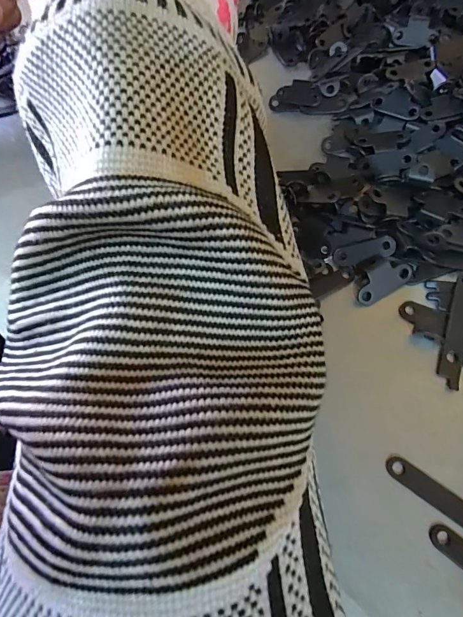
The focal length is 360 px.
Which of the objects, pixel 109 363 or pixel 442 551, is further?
pixel 442 551

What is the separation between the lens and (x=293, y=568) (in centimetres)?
8.2

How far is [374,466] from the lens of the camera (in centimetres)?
14.4

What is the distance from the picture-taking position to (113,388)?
84 millimetres

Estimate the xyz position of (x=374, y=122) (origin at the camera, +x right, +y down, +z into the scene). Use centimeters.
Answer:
(8.4, -11.0, 20.3)

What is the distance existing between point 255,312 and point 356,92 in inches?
7.81

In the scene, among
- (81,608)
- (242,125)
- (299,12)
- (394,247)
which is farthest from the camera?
(299,12)

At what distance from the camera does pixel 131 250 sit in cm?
9.4

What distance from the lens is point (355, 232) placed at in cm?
17.6

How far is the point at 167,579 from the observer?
70 millimetres

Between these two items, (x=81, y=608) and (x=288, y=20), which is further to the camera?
(x=288, y=20)

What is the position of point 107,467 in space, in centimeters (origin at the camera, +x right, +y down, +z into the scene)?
(-2.5, 3.2, 7.4)

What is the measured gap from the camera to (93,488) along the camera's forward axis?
7.2 cm

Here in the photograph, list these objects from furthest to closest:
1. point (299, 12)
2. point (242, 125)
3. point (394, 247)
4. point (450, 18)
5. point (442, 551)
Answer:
1. point (299, 12)
2. point (450, 18)
3. point (394, 247)
4. point (442, 551)
5. point (242, 125)

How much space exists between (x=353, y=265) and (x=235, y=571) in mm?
139

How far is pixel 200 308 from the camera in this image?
0.094m

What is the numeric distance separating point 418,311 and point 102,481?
148 mm

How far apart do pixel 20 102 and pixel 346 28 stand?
23.1 cm

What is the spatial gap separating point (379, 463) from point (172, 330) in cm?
10.8

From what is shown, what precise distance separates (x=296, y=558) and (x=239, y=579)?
0.054 feet

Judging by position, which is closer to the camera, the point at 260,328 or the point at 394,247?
the point at 260,328

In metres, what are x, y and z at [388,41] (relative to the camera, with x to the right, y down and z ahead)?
(0.104, -0.178, 0.228)

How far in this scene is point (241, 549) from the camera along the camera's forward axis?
0.076 m
